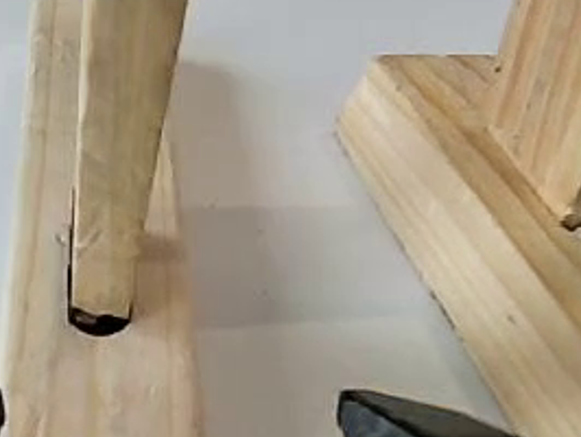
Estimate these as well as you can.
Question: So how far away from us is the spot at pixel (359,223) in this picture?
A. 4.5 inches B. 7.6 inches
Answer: B

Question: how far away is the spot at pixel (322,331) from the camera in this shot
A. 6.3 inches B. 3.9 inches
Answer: A

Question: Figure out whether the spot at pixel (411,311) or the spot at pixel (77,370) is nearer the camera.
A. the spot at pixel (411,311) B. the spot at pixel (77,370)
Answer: B

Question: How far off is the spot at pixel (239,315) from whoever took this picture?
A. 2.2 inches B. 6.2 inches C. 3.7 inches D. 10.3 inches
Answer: B

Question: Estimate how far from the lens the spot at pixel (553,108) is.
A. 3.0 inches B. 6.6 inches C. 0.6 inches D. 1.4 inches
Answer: B

